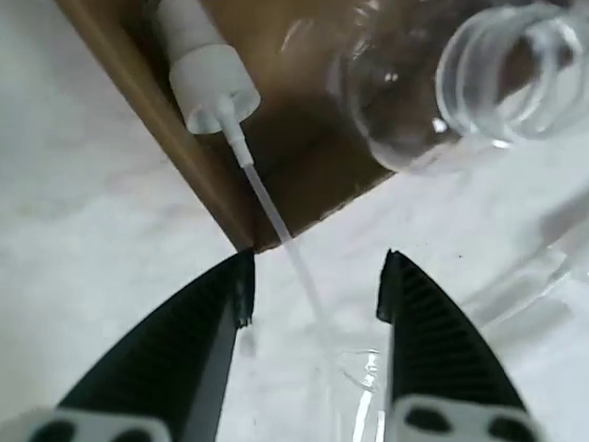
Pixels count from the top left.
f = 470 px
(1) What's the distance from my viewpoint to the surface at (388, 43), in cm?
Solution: approximately 18.5 cm
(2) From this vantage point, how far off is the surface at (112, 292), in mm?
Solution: approximately 201 mm
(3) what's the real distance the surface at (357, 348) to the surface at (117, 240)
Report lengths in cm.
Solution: approximately 12.0 cm
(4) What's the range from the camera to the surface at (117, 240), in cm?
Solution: approximately 19.6 cm
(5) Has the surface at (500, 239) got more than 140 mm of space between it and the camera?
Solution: yep
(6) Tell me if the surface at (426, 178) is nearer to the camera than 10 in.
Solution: yep
